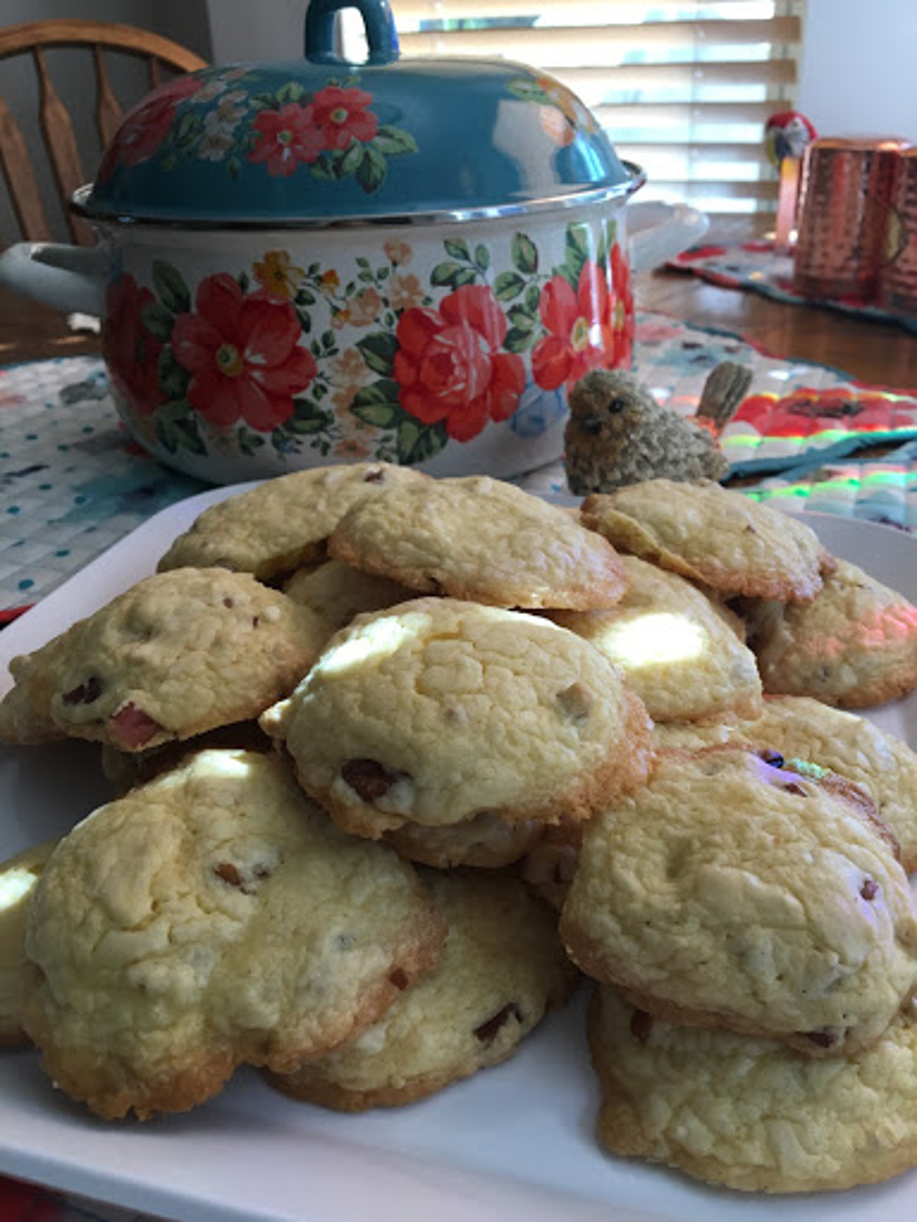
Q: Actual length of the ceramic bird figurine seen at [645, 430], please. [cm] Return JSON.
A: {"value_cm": 6.3}
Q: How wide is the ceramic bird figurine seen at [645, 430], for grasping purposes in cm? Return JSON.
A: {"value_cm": 3.6}
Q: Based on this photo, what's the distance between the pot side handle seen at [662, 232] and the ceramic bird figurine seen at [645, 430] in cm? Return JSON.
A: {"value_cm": 14.0}
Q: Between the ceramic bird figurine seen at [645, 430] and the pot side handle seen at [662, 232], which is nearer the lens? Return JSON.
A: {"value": "ceramic bird figurine"}
